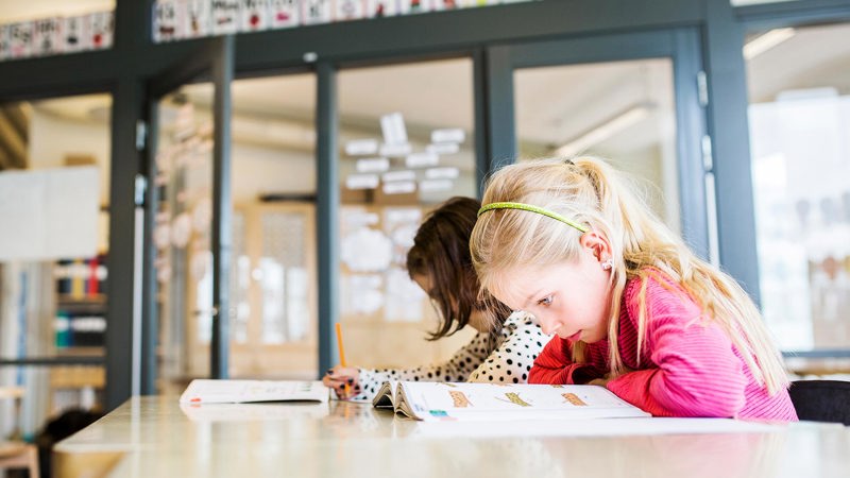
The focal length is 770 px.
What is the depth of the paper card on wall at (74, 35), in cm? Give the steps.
Endpoints: (76, 15), (76, 51)
Real span ≈ 16.2 cm
Span in pixels = 51 - 15 = 36 px
Distance = focal length × real span / span in pixels = 770 × 16.2 / 36 = 346.5 cm
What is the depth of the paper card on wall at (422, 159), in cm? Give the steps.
Endpoints: (405, 161), (439, 159)
Real span ≈ 13.7 cm
Span in pixels = √((439 - 405)² + (161 - 159)²) = 34 px
Distance = focal length × real span / span in pixels = 770 × 13.7 / 34 = 310.3 cm
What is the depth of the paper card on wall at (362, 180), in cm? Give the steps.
Endpoints: (345, 182), (379, 181)
Real span ≈ 13.9 cm
Span in pixels = √((379 - 345)² + (182 - 181)²) = 34 px
Distance = focal length × real span / span in pixels = 770 × 13.9 / 34 = 314.8 cm
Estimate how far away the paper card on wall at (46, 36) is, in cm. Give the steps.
Endpoints: (47, 17), (47, 55)
Real span ≈ 16.8 cm
Span in pixels = 55 - 17 = 38 px
Distance = focal length × real span / span in pixels = 770 × 16.8 / 38 = 340.4 cm
